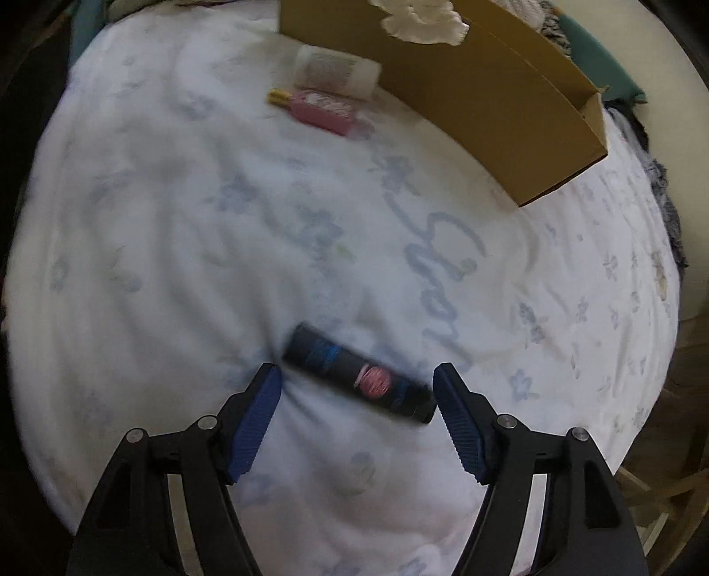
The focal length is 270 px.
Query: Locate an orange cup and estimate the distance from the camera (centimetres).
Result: Not in frame
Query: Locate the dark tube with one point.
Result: [359, 375]
